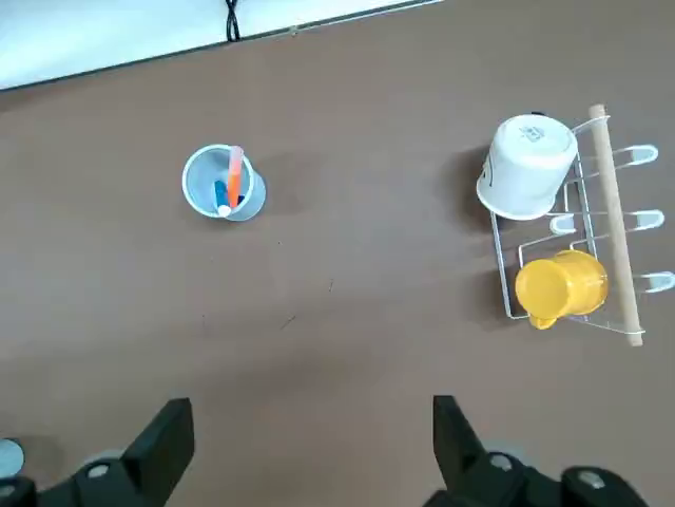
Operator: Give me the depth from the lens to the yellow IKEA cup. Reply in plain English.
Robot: It's about 42.0 centimetres away.
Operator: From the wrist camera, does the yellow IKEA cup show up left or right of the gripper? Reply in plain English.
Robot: Confirmed: right.
